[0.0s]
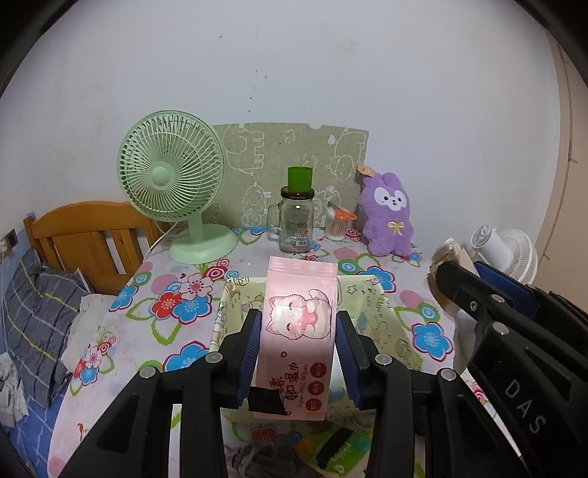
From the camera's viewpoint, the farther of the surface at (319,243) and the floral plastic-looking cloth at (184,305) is the surface at (319,243).
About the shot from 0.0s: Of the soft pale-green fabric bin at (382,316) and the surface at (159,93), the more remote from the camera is the surface at (159,93).
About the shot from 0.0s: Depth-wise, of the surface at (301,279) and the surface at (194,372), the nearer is the surface at (194,372).
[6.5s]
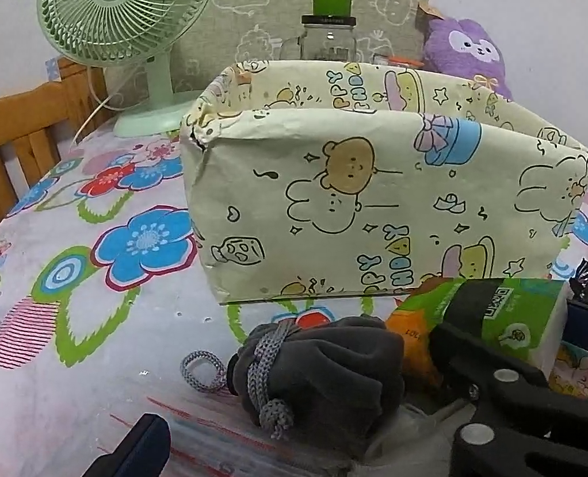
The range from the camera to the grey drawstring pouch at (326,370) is 4in.
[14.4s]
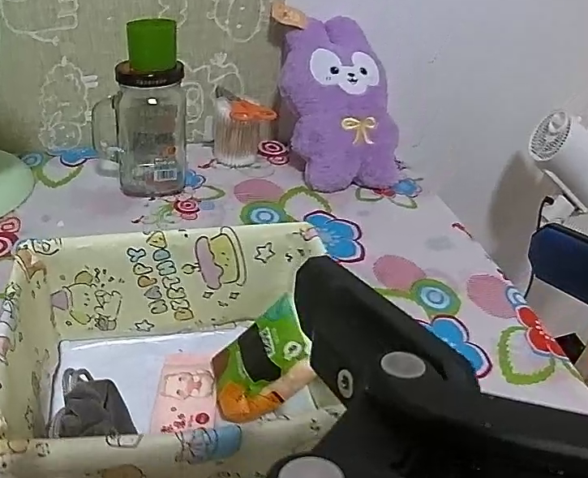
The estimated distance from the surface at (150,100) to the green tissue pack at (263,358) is 12in.
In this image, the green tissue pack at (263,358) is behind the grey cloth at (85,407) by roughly 2in.
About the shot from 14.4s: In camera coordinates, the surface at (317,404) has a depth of 12in.
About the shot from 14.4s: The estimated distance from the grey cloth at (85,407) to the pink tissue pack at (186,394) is 3in.
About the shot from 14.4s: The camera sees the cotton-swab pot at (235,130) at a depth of 23in.
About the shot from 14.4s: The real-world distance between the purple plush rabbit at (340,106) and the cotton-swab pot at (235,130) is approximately 5in.
